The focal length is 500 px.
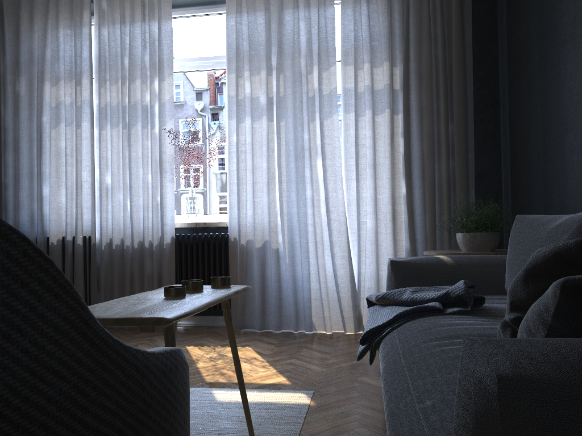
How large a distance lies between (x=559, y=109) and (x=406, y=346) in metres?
1.79

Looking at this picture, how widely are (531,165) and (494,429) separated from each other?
295cm

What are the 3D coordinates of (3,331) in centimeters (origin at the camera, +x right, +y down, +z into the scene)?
(-26, 10, 46)

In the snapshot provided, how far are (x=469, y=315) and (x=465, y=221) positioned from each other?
1.18m

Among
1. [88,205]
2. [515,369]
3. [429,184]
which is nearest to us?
[515,369]

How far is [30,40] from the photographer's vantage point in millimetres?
4167

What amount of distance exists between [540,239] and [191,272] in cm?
274

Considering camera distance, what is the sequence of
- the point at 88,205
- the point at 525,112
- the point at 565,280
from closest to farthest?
the point at 565,280, the point at 525,112, the point at 88,205

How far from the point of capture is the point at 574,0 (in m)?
2.41

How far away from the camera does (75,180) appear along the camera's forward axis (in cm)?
406

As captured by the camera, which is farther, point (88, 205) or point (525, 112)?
point (88, 205)

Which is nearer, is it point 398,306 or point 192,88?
point 398,306

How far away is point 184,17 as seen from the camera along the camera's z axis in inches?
172

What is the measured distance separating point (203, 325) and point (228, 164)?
1.30 metres

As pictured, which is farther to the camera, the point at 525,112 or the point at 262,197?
the point at 262,197

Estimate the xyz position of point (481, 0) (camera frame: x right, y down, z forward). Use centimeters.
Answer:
(143, -170, 379)

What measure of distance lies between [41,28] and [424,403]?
14.3 feet

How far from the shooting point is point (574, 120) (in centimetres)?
244

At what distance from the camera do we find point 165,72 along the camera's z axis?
13.0ft

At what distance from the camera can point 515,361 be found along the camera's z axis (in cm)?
52

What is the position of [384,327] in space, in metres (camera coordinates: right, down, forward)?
(0.36, 0.39, 1.93)

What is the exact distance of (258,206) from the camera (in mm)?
3805

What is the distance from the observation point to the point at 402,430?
0.98 metres
